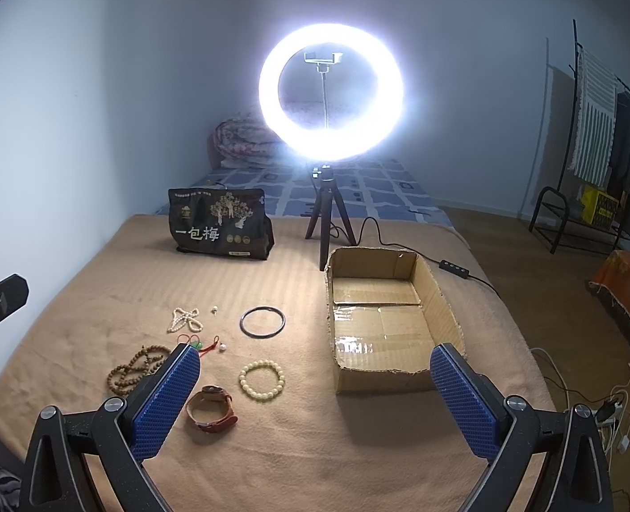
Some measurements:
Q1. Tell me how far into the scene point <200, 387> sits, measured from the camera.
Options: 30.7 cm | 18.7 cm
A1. 30.7 cm

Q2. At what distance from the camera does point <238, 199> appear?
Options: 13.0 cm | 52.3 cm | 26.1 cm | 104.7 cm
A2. 52.3 cm

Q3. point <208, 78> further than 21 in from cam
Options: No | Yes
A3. Yes

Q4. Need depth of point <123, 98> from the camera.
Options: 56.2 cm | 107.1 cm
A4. 56.2 cm

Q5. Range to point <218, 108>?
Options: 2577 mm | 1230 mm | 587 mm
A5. 1230 mm

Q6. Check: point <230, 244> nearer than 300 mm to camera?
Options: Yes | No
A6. No

